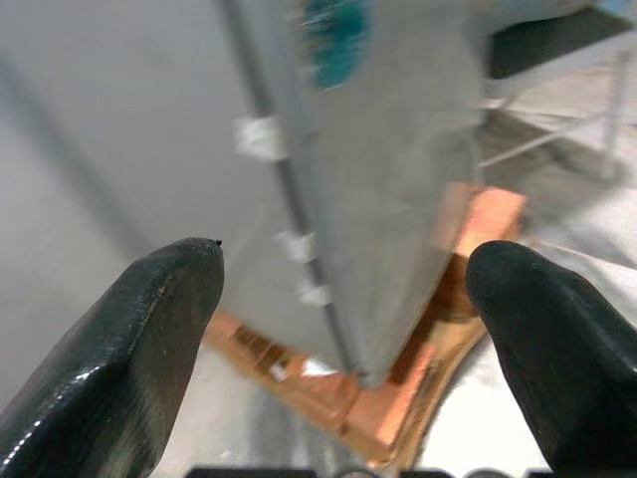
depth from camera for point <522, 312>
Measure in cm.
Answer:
approx. 8.0 centimetres
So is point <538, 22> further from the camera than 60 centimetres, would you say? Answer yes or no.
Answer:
yes
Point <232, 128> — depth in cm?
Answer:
approx. 30.4 centimetres
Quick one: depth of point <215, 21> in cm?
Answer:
approx. 23.8 centimetres
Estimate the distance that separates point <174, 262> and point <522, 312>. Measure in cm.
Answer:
approx. 6.8 centimetres
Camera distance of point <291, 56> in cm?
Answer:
approx. 24.5 centimetres
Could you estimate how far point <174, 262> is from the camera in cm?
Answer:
approx. 7.6 centimetres
